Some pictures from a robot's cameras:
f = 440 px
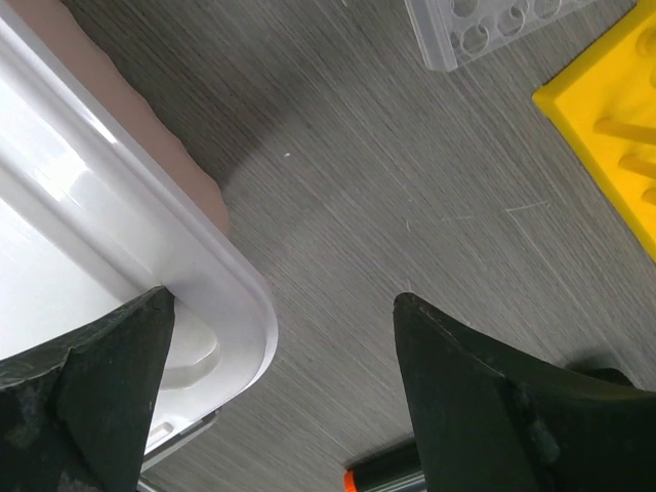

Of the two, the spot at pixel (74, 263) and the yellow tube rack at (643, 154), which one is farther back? The yellow tube rack at (643, 154) is further.
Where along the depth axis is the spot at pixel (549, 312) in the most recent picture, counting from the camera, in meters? That's 0.354 metres.
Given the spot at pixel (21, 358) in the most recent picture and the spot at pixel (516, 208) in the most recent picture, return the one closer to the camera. The spot at pixel (21, 358) in the most recent picture is closer.
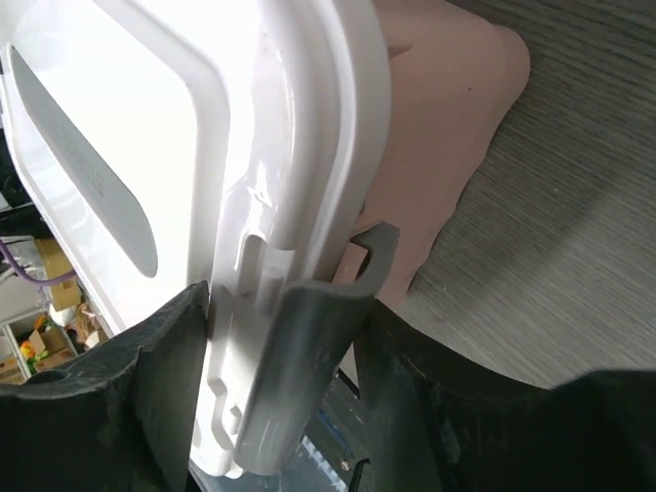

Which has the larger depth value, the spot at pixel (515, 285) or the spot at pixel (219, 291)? I'd go with the spot at pixel (515, 285).
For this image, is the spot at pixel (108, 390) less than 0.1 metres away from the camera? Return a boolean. True
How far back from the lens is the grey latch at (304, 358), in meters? 0.117 metres, roughly.
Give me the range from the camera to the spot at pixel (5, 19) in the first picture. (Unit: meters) The depth is 0.100 metres.
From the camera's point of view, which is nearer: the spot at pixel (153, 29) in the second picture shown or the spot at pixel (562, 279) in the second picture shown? The spot at pixel (153, 29) in the second picture shown is nearer the lens.
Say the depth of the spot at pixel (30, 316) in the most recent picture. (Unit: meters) The camera is 3.164 metres from the spot at pixel (30, 316) in the most recent picture.
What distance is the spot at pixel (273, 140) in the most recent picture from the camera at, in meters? Around 0.095 metres.
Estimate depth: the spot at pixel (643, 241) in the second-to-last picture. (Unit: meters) 0.333 metres or so.
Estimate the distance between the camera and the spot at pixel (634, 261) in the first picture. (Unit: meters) Approximately 0.344 metres.
